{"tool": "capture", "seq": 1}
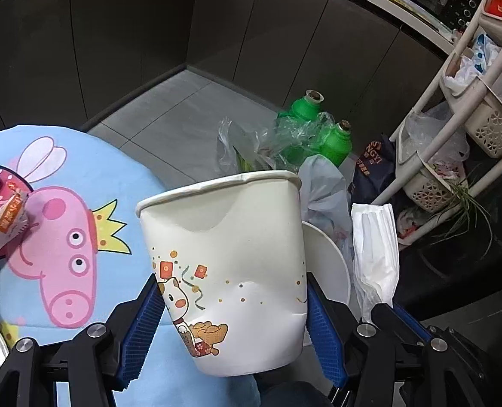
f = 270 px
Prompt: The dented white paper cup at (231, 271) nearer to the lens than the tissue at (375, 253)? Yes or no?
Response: yes

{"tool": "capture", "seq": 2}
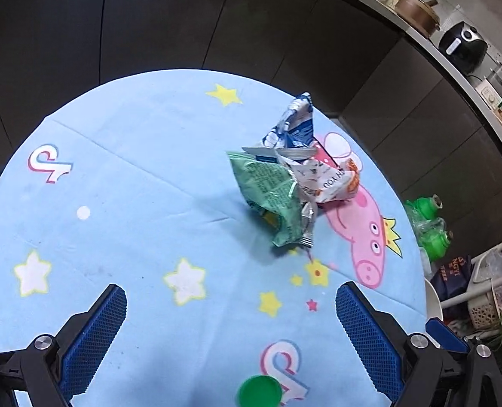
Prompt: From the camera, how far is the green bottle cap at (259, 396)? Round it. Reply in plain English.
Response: The distance from the camera to the green bottle cap at (259, 396) is 0.18 m.

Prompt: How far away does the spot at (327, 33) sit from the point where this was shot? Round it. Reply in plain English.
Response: The spot at (327, 33) has a depth from the camera of 0.88 m.

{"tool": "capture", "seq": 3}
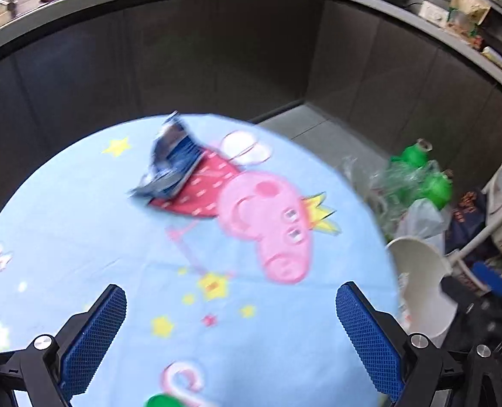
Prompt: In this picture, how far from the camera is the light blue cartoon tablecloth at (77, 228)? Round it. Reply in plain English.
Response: The distance between the lens and the light blue cartoon tablecloth at (77, 228) is 0.27 m.

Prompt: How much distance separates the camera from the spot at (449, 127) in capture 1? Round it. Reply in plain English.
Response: The distance from the camera to the spot at (449, 127) in capture 1 comes out to 0.49 m.

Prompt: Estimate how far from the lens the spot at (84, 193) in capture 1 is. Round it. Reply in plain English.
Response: The estimated depth of the spot at (84, 193) in capture 1 from the camera is 0.24 m.

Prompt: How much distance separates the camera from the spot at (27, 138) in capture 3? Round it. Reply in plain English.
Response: Seen from the camera, the spot at (27, 138) in capture 3 lies at a depth of 0.55 m.

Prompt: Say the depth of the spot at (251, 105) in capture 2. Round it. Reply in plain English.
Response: The z-distance from the camera to the spot at (251, 105) in capture 2 is 0.36 m.

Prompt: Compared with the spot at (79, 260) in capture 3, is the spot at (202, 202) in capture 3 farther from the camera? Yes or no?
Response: yes

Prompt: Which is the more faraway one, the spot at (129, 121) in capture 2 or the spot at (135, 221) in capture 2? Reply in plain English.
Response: For the spot at (129, 121) in capture 2 versus the spot at (135, 221) in capture 2, the deeper object is the spot at (129, 121) in capture 2.

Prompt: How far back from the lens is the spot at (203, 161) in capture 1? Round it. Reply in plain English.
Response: Seen from the camera, the spot at (203, 161) in capture 1 lies at a depth of 1.05 m.

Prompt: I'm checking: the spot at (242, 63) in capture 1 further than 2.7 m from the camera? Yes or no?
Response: no

